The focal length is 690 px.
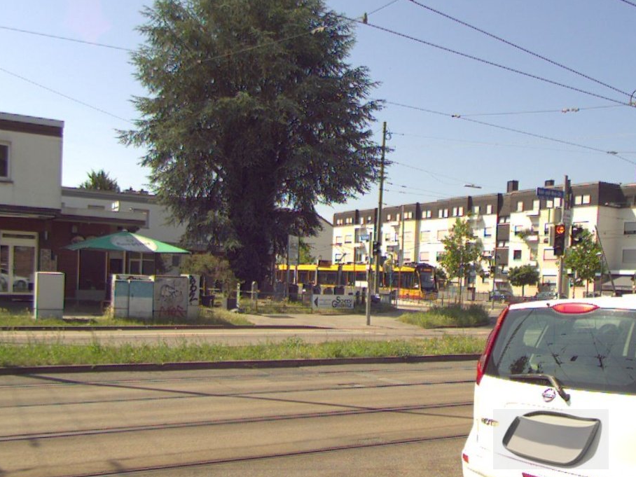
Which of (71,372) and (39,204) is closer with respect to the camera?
(71,372)

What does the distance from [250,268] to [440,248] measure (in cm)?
4385

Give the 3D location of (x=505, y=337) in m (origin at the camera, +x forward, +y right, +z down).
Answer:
(4.17, 1.13, 0.58)

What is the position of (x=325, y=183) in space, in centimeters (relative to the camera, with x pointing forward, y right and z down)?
(3753, 37, -281)

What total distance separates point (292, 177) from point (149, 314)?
1597 cm

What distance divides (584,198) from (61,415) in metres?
74.0

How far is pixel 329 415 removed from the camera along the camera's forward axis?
25.0 ft

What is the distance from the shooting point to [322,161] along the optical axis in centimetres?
3553

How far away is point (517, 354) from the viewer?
421 centimetres

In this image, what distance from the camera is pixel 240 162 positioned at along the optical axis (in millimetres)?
38527

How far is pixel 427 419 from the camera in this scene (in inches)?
296

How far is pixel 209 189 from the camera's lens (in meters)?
40.2

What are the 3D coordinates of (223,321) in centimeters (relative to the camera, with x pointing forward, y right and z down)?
(2284, -316, 267)

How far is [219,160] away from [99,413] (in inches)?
1174

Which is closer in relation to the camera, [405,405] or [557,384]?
[557,384]

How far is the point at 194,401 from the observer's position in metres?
8.03

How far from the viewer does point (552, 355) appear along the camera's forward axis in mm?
4304

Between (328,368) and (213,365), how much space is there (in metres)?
1.88

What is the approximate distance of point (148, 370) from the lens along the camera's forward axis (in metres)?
10.3

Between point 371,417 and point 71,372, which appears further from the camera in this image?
point 71,372

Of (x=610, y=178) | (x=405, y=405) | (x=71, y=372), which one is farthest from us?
(x=610, y=178)

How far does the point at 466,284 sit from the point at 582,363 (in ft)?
245

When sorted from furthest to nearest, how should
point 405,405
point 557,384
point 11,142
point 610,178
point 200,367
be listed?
1. point 610,178
2. point 11,142
3. point 200,367
4. point 405,405
5. point 557,384
